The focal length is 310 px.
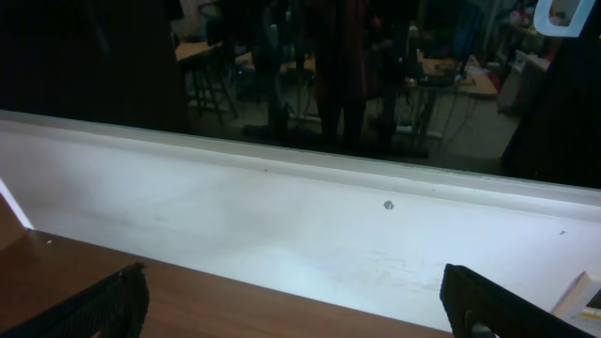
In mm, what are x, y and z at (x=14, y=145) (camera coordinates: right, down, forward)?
(-713, -56, 760)

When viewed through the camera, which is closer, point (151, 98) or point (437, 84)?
point (437, 84)

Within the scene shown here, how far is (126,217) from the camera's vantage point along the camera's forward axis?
2.592ft

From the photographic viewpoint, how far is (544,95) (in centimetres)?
45.9

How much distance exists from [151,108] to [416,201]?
57.6 centimetres

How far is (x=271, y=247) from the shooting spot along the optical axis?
0.70 m

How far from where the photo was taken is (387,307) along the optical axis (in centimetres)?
70.1

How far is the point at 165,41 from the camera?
57.5 cm

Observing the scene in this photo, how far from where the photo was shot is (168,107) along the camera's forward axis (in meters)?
0.65

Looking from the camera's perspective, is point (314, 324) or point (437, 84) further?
point (314, 324)

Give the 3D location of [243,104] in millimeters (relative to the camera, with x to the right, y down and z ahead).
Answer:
(-107, -125, 600)

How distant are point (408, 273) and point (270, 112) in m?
0.43

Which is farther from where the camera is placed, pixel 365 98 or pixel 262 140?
pixel 262 140

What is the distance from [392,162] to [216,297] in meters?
0.54

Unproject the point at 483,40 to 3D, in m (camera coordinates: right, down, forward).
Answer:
(0.273, -0.188, 0.445)

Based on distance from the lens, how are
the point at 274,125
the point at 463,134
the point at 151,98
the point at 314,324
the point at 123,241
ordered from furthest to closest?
the point at 123,241 → the point at 314,324 → the point at 151,98 → the point at 274,125 → the point at 463,134

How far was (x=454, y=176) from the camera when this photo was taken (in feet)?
1.72

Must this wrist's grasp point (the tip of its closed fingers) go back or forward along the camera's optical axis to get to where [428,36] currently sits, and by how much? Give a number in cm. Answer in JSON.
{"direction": "forward", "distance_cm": 36.5}

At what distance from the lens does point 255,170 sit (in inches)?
23.42

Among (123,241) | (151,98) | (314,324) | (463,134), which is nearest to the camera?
(463,134)

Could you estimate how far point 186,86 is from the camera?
61.4 cm

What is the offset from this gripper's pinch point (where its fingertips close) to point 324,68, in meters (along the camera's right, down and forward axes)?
(0.046, -0.207, 0.430)

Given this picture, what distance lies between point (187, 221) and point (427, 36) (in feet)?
2.06

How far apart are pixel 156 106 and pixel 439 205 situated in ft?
1.98

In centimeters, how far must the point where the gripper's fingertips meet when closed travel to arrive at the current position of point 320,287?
68.3

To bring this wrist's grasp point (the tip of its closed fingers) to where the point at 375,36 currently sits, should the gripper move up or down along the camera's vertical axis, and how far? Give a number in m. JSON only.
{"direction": "up", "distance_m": 0.243}

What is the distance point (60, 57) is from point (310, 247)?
2.241ft
